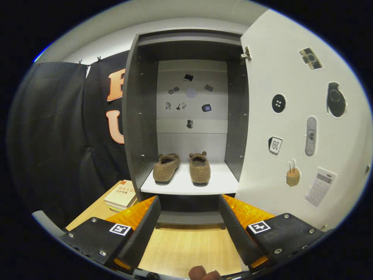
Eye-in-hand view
Compare the depth of the white shelf near (223, 183) and the surface at (222, 141). Which is farther?
A. the white shelf near (223, 183) B. the surface at (222, 141)
B.
how far away is the dark grey shoe cabinet near (142, 128) from the camera in this shot
A. 0.430m B. 0.782m
A.
Looking at this photo, is the surface at (140, 60) farther from the camera than the surface at (188, 76)?
A. No B. Yes
A.
Tell me how far into the scene the surface at (78, 137) sits, measured from the camera.
A. 0.783m B. 1.519m C. 2.944m
A.
Could you tell me how far apart the white shelf near (223, 183) and the dark grey shoe cabinet near (142, 128) really are?
A. 0.619m B. 0.216m C. 0.366m D. 1.049m
C.
